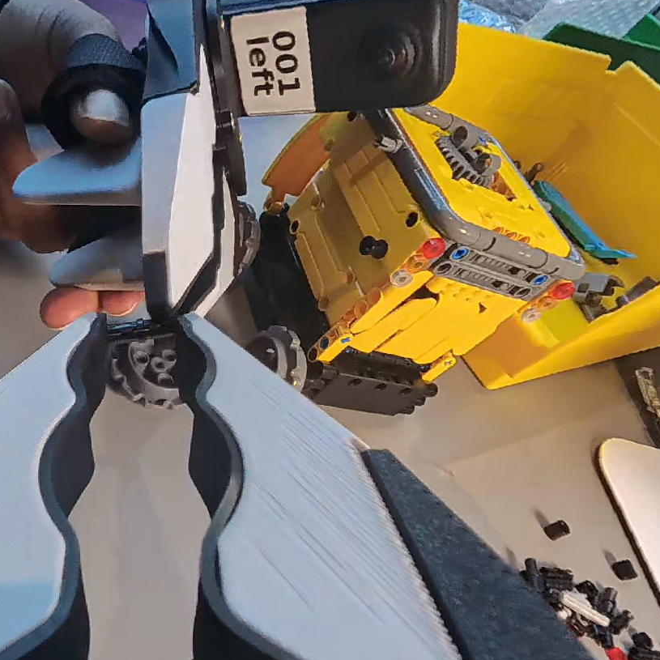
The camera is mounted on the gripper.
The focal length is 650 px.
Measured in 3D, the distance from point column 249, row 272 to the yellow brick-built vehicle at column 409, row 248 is 118 mm.
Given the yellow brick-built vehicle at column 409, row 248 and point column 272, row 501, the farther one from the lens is the yellow brick-built vehicle at column 409, row 248.
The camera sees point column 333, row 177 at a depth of 313 mm.
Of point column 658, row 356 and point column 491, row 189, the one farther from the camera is point column 658, row 356.
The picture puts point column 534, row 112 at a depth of 580 mm.
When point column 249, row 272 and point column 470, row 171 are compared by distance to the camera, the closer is point column 470, row 171.
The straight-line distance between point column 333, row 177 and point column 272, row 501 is 244 mm.
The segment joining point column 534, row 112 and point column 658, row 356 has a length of 204 mm.
